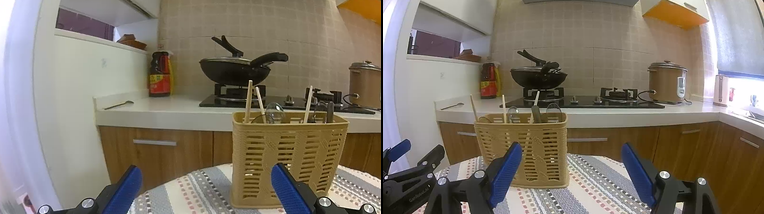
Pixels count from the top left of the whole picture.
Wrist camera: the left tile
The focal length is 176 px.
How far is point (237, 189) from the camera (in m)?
0.250
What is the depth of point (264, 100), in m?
0.700
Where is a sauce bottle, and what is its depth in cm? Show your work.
Position in the image: (159, 79)
Edge pixels: (148, 74), (172, 74)
Size in pixels = 172 - 148 = 24 px
Actual size ≈ 12.7 cm
Distance = focal length · actual size / size in pixels = 176 · 12.7 / 24 = 93.1 cm
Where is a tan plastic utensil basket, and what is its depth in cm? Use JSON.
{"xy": [288, 157], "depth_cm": 22.2}
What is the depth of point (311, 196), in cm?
6.9
